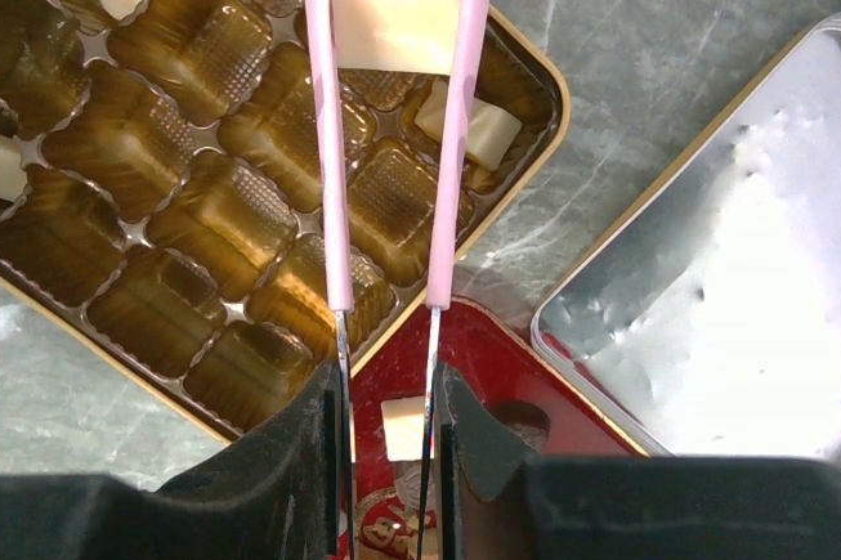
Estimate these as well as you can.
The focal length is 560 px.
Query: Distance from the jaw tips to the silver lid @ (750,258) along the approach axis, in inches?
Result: 3.9 inches
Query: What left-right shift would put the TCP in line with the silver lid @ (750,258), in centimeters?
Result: right: 15.7 centimeters
